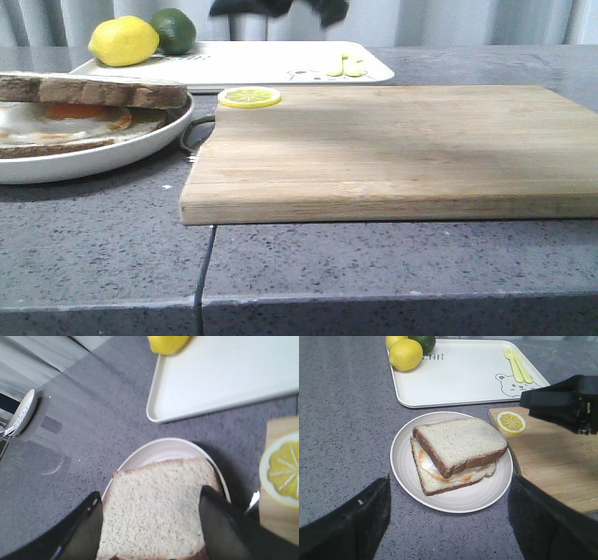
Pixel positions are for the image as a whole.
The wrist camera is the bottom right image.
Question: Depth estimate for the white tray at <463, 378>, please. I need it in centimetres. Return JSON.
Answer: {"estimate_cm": 56.5}

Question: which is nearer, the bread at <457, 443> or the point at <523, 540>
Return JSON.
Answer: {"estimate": "point at <523, 540>"}

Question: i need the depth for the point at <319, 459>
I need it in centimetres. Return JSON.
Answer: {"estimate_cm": 35.6}

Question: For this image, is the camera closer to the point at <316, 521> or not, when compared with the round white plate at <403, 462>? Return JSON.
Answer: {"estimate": true}

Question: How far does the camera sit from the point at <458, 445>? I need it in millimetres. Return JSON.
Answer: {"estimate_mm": 347}

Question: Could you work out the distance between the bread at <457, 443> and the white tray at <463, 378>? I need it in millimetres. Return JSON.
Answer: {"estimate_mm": 265}

